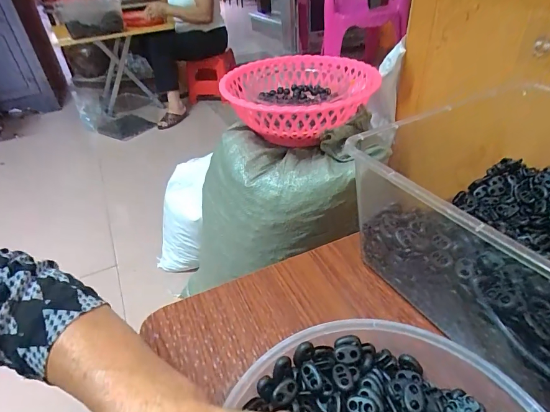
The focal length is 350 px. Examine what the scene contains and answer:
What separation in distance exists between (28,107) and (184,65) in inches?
40.69

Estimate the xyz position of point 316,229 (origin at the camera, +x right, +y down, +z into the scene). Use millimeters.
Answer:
(77, 44, 653)

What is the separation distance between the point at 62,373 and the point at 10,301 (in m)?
0.065

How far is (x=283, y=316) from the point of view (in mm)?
344

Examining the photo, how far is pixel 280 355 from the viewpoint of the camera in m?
0.272

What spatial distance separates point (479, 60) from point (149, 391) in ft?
2.239

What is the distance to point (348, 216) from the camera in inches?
25.26

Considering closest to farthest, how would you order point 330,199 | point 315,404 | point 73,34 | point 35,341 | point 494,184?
point 35,341, point 315,404, point 494,184, point 330,199, point 73,34

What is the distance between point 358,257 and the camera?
15.98 inches

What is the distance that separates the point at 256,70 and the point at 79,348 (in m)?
0.715

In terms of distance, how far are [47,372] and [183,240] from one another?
80.4 centimetres

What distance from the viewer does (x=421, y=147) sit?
78.3 centimetres

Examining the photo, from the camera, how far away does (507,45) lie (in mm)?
553

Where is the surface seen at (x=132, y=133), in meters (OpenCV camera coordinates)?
(-0.825, -0.419, 2.020)

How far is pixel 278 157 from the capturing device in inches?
26.69

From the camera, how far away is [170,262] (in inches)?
43.81

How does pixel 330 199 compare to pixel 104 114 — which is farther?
pixel 104 114

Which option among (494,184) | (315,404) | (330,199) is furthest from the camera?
(330,199)

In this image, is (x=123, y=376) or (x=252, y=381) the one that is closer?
(x=123, y=376)

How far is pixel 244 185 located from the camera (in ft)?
2.076

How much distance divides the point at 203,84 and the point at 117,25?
0.741 meters

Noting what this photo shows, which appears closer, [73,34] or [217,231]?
[217,231]

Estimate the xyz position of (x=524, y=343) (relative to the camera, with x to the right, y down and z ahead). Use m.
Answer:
(0.174, 0.096, 0.244)
